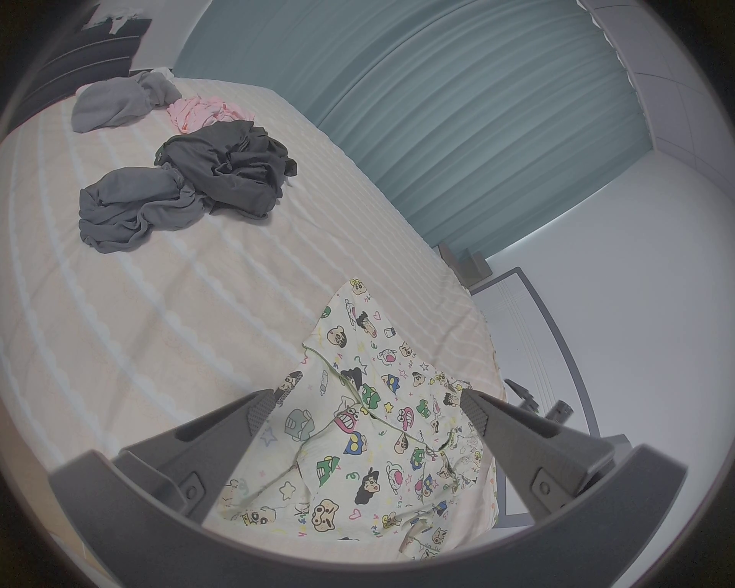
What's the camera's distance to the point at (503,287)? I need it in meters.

~1.245 meters

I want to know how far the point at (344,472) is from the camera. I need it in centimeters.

~22.9 centimeters

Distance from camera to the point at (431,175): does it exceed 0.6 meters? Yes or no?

yes

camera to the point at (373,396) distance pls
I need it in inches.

~13.3 inches

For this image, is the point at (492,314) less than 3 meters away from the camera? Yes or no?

yes

